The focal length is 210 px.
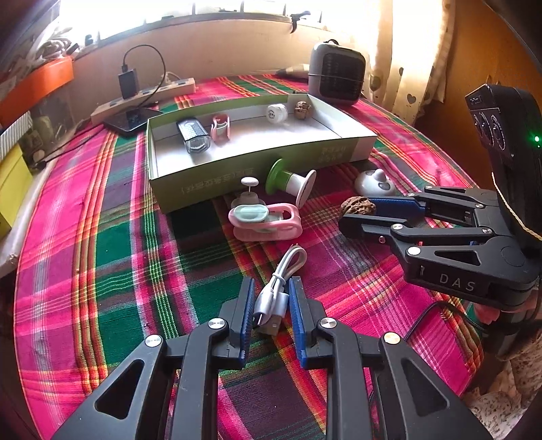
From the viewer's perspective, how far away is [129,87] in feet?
0.963

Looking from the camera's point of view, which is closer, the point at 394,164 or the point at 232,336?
the point at 232,336

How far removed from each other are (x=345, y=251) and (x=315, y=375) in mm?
90

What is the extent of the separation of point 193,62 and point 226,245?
587 mm

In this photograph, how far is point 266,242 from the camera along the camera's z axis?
0.488 feet

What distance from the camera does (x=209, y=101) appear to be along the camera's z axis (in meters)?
0.316

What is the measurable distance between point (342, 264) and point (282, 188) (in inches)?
2.90

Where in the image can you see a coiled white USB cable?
(276, 291)

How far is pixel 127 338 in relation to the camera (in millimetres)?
96

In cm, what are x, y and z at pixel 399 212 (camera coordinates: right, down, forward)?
(10.4, -1.5, 14.6)

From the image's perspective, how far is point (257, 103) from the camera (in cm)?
25.6

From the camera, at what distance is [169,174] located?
129 millimetres

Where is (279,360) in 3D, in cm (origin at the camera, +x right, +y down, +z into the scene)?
(0.5, 7.3, 10.2)

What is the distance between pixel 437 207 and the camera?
0.417ft

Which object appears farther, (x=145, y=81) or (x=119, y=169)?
(x=145, y=81)

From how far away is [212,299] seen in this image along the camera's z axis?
0.121 meters

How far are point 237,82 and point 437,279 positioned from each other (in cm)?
55.6

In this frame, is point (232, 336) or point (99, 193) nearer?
point (232, 336)
